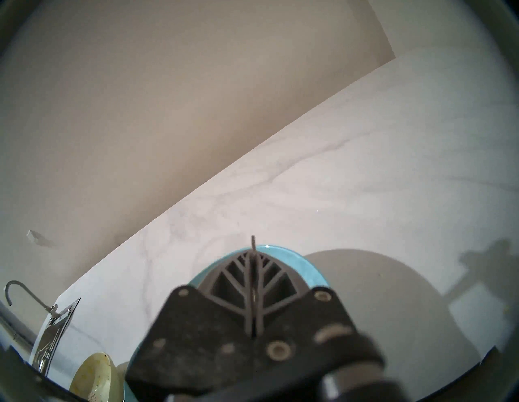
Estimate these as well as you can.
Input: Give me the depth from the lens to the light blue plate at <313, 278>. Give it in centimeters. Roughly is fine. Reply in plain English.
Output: Depth: 15 centimeters.
